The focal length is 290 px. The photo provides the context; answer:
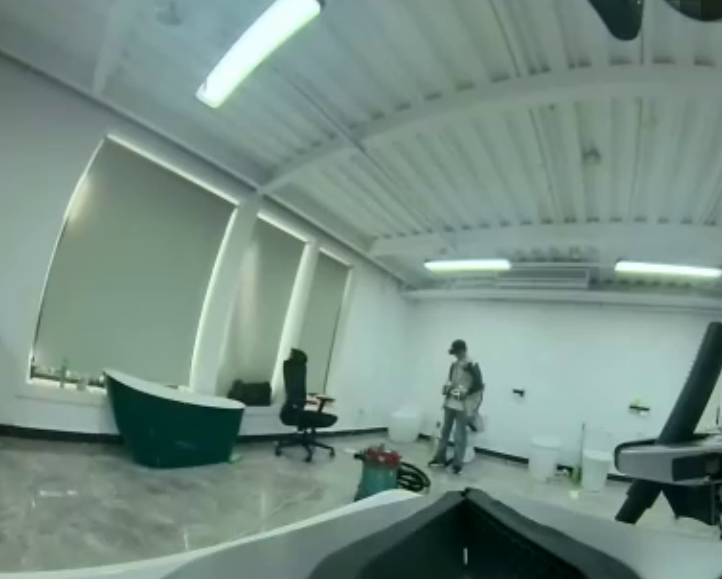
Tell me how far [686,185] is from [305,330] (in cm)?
477.5

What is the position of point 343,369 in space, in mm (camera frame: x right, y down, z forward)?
(-303, 1239, 4568)

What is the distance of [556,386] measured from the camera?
3532 mm

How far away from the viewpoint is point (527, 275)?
3.894 metres

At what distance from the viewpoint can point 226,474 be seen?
2.348m

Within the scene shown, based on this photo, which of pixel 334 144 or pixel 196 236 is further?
pixel 196 236

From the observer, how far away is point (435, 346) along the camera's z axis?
513.7 cm

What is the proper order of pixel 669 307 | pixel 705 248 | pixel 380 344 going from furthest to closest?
pixel 380 344
pixel 669 307
pixel 705 248

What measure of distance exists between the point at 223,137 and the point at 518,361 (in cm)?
494.2

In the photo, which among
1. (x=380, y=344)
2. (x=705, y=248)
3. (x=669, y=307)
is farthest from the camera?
(x=380, y=344)

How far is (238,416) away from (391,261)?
3370 mm

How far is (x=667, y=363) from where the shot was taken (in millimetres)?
2506

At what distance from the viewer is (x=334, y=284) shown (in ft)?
15.518

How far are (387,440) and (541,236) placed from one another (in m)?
3.842

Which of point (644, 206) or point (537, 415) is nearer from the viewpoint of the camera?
point (644, 206)

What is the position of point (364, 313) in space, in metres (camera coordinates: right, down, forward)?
(0.057, 0.400, 4.987)

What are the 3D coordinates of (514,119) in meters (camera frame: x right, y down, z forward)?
(1.062, -1.357, 1.910)

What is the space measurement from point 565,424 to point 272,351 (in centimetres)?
440.4

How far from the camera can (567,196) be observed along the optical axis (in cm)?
239.0

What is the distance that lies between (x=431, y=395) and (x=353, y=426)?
150.1 centimetres

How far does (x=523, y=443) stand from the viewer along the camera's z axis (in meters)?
3.568

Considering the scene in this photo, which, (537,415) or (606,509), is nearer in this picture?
(606,509)

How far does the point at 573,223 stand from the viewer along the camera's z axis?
2.680m
